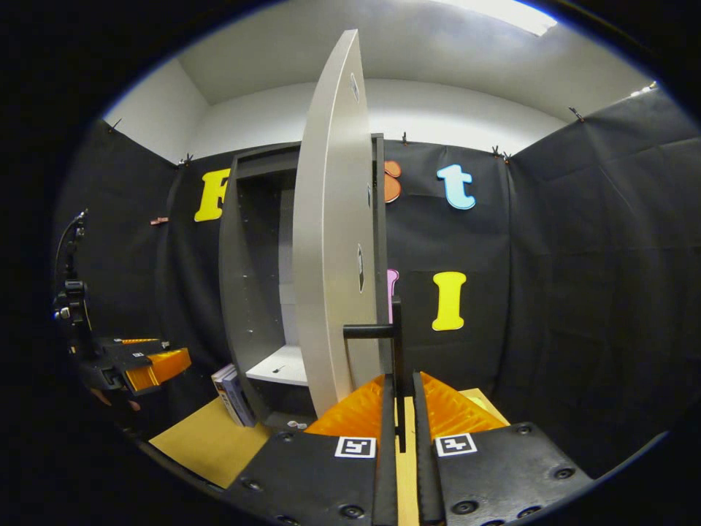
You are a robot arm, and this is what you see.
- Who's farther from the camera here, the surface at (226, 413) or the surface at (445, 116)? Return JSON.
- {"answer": "surface at (445, 116)"}
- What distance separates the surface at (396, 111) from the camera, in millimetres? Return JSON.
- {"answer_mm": 1105}
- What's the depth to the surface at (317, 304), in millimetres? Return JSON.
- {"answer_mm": 108}
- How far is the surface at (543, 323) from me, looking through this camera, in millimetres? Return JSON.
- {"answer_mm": 673}
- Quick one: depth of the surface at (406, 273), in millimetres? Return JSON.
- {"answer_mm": 925}
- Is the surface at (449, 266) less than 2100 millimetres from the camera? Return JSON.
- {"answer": true}
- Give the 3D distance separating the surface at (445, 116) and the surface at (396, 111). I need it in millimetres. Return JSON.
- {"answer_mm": 295}
